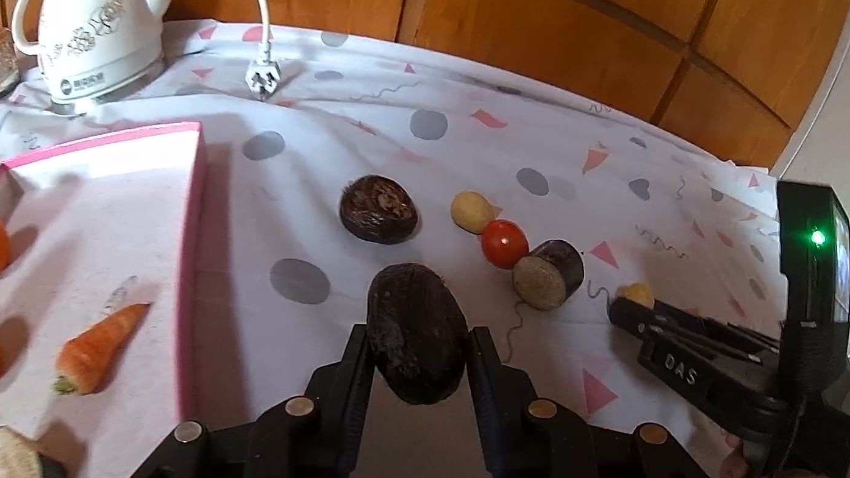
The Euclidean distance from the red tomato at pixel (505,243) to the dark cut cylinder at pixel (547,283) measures 3.6 cm.
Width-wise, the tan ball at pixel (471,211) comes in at 2.7 cm.
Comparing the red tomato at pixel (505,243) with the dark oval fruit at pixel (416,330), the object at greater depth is the red tomato.
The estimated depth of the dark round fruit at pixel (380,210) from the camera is 20.2 cm.
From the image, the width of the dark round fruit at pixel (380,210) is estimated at 4.6 cm.
